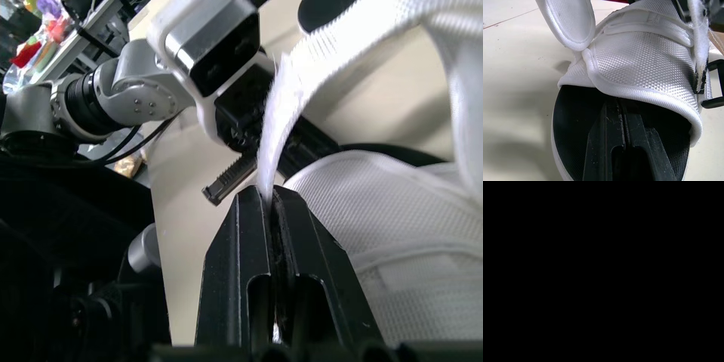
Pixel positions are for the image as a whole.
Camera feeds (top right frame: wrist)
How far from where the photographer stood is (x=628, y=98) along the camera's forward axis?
8.1 centimetres

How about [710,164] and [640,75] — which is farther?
[710,164]

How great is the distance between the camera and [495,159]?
0.088m

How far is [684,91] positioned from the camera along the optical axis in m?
0.080

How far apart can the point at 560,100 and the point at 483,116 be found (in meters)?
0.059

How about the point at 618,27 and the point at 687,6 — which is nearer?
the point at 687,6

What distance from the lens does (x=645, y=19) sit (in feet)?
0.336

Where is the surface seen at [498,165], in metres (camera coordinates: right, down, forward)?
(-0.062, 0.043, 0.086)

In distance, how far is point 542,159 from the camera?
0.091 metres

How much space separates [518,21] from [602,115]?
26.0 cm

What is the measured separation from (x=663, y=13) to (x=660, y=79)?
0.051 meters

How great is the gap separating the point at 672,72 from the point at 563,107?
72mm

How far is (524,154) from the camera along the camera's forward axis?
0.303ft

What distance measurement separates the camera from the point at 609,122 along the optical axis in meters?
0.065

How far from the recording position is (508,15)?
0.263 m

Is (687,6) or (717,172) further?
(717,172)

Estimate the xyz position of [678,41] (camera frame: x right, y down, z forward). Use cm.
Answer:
(4.9, -3.3, 9.9)
